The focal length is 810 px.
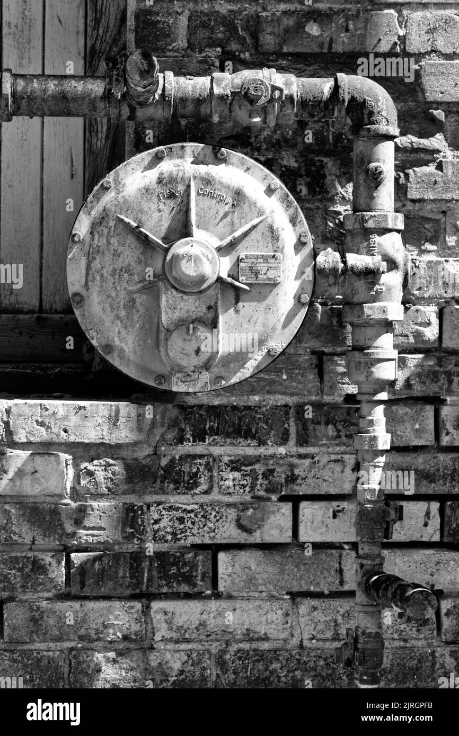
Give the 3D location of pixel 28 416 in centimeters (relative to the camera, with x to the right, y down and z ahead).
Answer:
(-53, 13, 214)

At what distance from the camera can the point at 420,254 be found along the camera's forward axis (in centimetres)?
224

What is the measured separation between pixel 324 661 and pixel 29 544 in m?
0.87

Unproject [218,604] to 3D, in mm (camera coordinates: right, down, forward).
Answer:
(-31, 648, 2205)

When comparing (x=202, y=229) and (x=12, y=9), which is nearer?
(x=202, y=229)

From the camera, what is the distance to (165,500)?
220 cm

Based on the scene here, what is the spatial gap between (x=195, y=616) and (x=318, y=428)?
612 mm

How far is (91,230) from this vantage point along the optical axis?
2.05 metres

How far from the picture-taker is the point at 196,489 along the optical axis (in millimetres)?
2197

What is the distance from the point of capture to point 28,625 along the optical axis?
220 centimetres

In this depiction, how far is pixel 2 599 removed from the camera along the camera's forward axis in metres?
2.20

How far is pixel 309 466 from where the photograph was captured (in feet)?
7.27

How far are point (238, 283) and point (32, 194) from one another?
2.86ft

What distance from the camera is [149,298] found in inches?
81.0

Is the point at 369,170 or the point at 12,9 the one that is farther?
the point at 12,9

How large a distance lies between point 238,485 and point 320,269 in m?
0.63

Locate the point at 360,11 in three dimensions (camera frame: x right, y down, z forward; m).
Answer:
(0.35, -0.96, 2.17)

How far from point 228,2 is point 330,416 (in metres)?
1.15

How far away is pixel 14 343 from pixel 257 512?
3.08ft

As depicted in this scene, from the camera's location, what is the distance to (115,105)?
2.06 m
